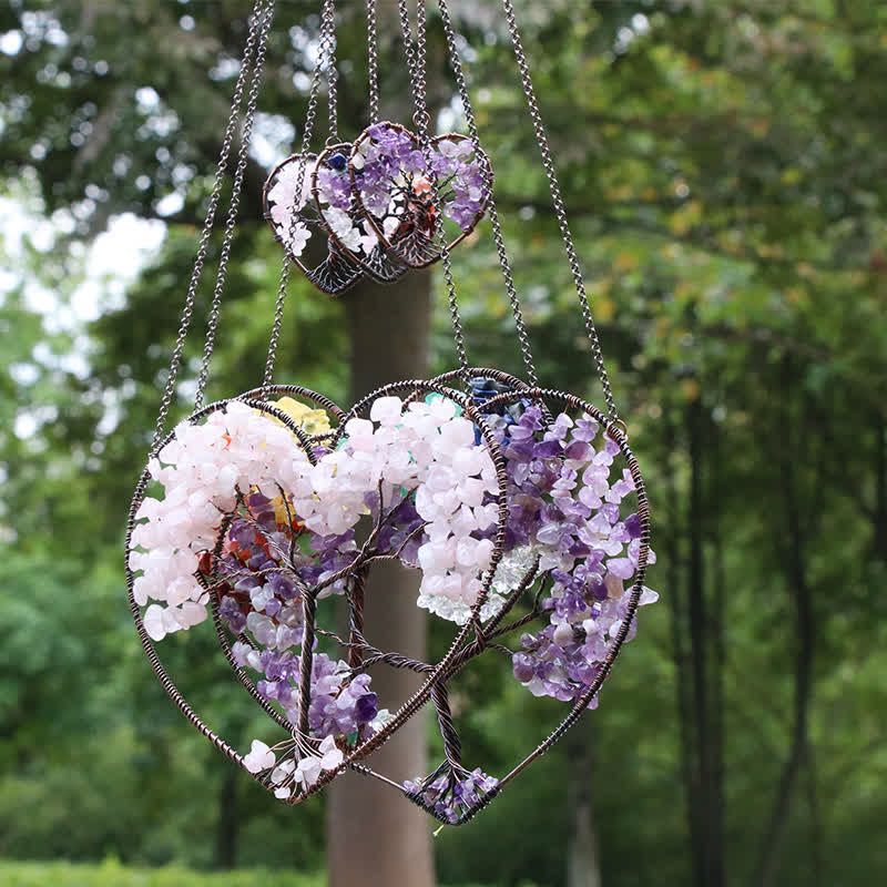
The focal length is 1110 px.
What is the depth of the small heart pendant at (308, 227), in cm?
163.7
